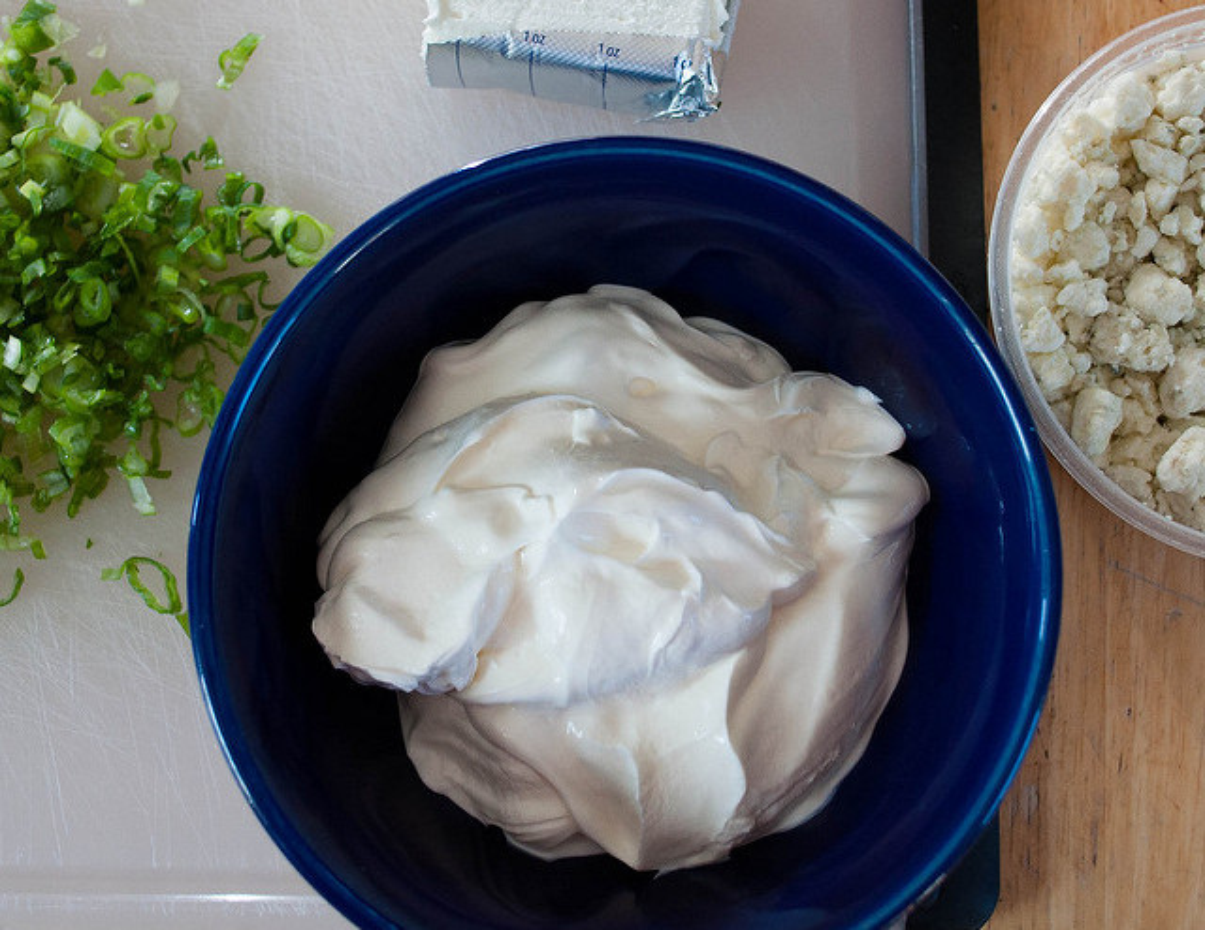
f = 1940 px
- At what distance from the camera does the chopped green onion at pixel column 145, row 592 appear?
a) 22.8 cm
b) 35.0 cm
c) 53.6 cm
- b) 35.0 cm
